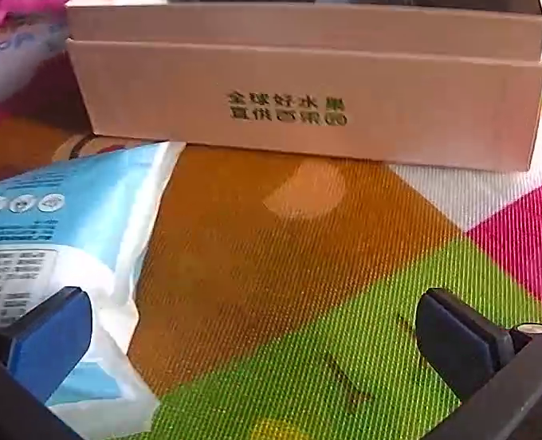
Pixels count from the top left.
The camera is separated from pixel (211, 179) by 9.8 inches.
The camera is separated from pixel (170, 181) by 9.9 inches.
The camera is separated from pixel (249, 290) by 8.2 inches.
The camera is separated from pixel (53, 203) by 7.3 inches.
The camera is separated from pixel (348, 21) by 8.1 inches.
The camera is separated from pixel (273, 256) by 8.6 inches.
